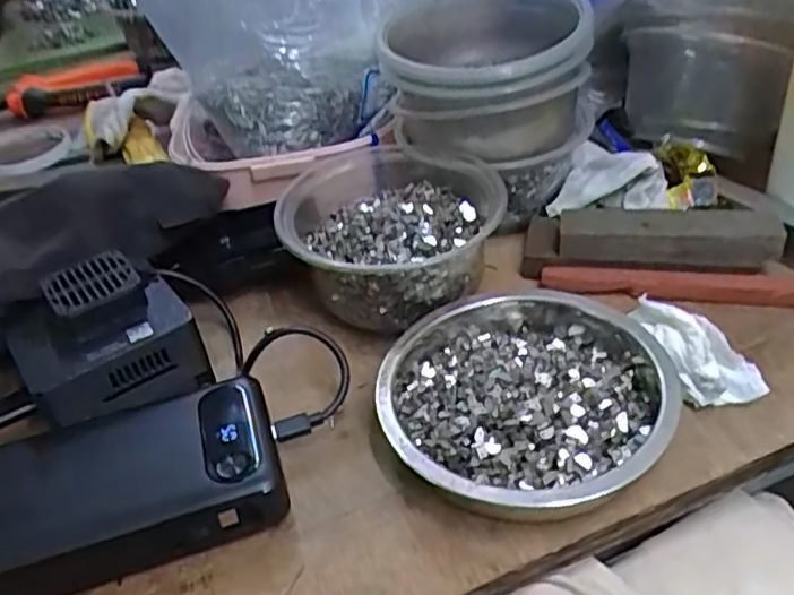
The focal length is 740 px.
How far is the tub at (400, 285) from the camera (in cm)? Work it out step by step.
Endpoints: (272, 215), (503, 215)
Real size ~ 12.3 cm
Size in pixels = 503 - 272 = 231 px
Distance from the camera = focal length * real size / size in pixels = 740 * 12.3 / 231 = 39.4 cm
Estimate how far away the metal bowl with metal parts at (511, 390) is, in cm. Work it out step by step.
Endpoints: (375, 404), (682, 404)
Real size ~ 13.3 cm
Size in pixels = 682 - 375 = 307 px
Distance from the camera = focal length * real size / size in pixels = 740 * 13.3 / 307 = 32.1 cm
